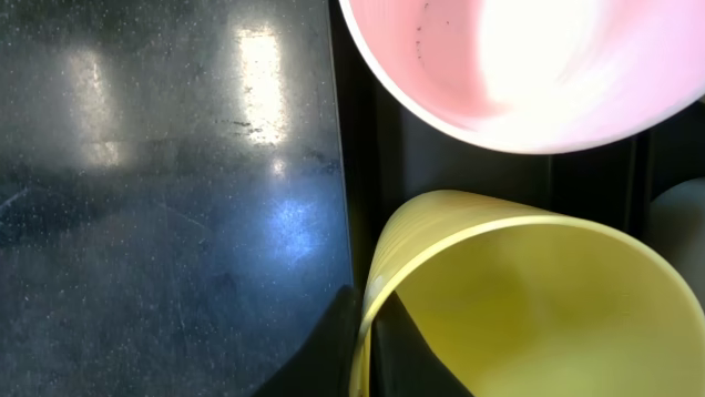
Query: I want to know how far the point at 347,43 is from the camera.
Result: around 14.8 centimeters
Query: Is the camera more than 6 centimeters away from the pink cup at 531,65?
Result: yes
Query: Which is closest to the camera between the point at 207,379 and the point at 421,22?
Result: the point at 421,22
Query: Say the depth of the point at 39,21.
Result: around 16.7 centimeters
